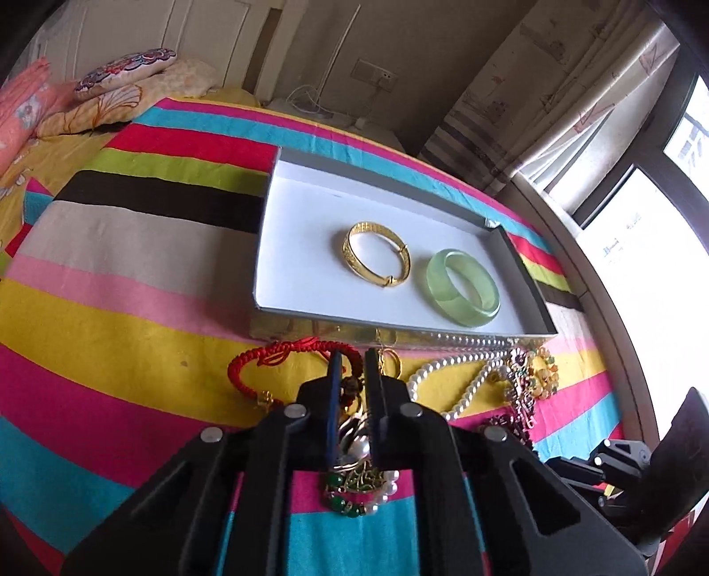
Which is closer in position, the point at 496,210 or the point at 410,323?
the point at 410,323

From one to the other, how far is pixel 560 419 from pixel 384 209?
29.6 cm

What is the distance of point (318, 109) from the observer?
31.79 inches

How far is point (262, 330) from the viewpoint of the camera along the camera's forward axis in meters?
0.131

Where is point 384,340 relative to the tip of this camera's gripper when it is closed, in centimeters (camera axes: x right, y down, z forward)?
(1.8, -0.6, 2.6)

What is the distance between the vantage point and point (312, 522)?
0.311 feet

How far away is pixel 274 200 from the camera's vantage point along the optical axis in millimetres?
207

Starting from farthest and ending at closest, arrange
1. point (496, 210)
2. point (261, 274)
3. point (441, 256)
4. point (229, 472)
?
point (496, 210)
point (441, 256)
point (261, 274)
point (229, 472)

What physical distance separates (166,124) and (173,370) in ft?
0.994

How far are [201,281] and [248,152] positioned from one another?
0.173m

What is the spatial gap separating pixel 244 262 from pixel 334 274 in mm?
62

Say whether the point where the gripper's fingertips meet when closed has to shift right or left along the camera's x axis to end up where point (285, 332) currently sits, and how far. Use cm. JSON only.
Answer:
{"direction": "left", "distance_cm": 3.4}

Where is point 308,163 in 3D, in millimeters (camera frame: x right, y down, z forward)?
(-42, -119, 230)

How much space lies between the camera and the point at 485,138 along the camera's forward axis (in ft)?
2.350

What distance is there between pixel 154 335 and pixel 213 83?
1.021m

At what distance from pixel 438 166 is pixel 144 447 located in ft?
3.177

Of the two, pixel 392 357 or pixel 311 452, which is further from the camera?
pixel 392 357

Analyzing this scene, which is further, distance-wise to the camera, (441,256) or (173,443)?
(441,256)

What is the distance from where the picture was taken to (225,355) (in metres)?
0.129

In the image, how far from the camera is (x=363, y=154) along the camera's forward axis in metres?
0.347

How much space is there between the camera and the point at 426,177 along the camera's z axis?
39.1 cm

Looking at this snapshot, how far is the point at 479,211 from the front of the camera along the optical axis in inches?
16.15

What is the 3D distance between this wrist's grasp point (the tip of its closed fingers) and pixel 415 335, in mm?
45

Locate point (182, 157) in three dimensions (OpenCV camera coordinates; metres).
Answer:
(-0.167, -0.131, 0.204)

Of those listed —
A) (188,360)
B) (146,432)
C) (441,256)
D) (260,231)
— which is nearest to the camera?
(146,432)

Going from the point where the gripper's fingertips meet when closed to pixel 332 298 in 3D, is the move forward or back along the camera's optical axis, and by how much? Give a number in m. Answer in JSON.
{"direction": "forward", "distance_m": 0.045}

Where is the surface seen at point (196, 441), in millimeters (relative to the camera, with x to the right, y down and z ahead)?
(-46, 44, 62)
